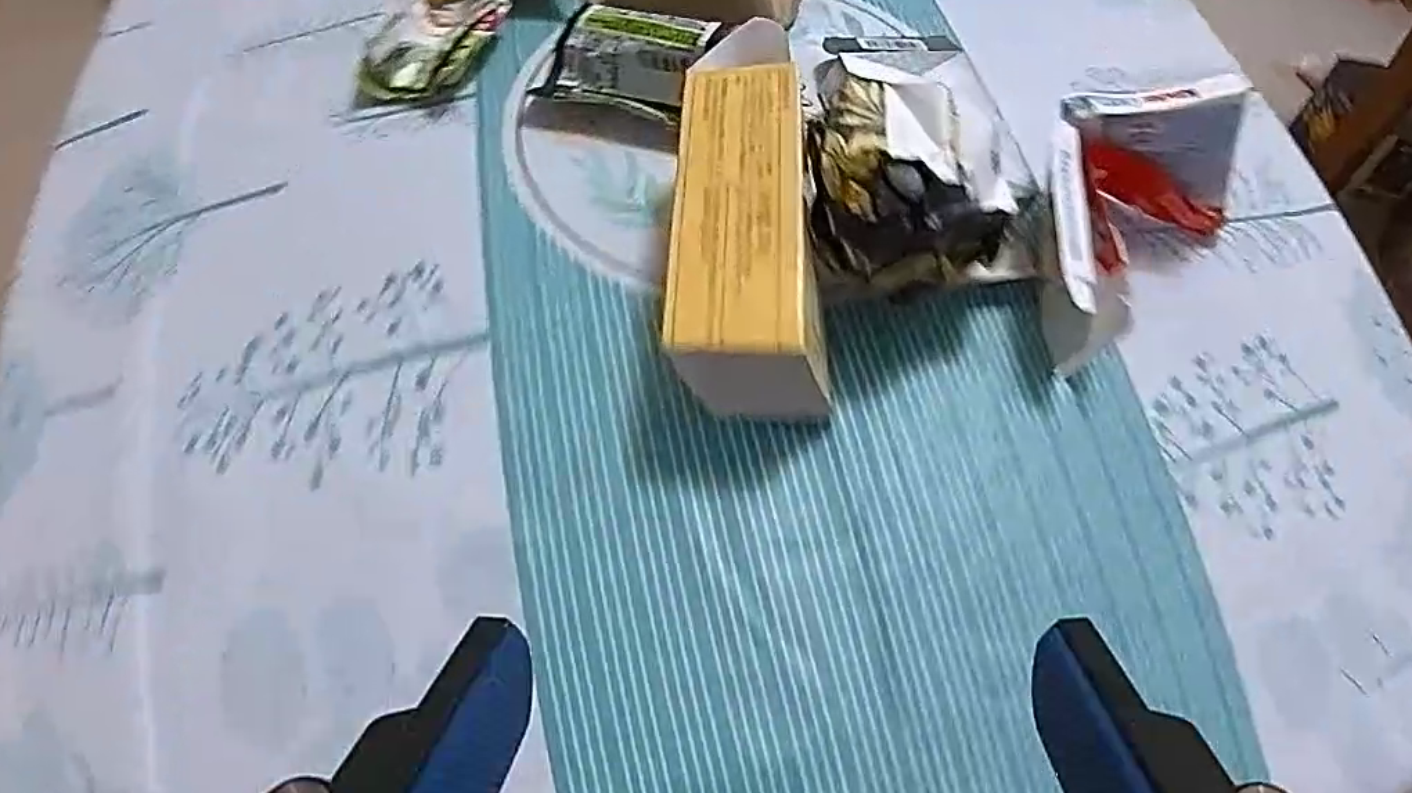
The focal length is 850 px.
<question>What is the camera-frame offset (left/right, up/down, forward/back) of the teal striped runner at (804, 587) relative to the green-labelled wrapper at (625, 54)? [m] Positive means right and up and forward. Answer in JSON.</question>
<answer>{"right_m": 0.070, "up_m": -0.200, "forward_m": -0.069}</answer>
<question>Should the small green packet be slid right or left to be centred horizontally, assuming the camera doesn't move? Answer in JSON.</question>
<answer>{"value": "right"}</answer>
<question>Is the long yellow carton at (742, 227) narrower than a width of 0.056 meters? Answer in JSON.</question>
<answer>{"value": true}</answer>
